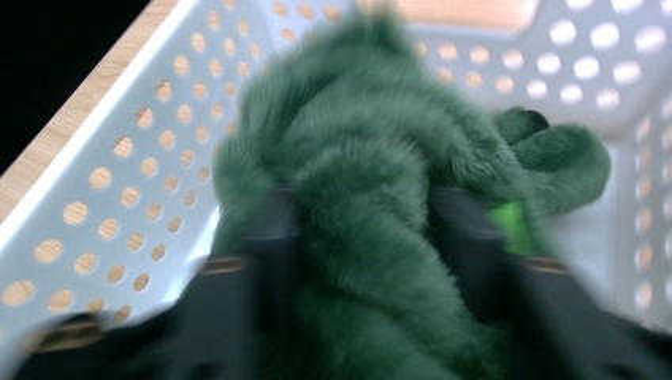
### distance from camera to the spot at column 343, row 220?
The depth is 8.3 centimetres.

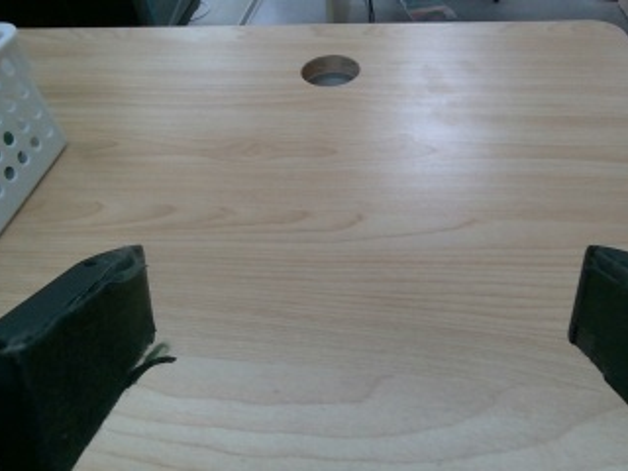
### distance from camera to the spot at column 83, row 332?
The depth is 6.6 centimetres.

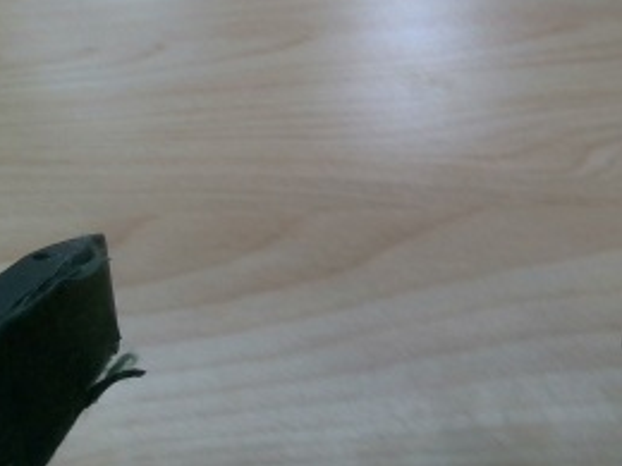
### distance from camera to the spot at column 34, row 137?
The depth is 20.5 centimetres.

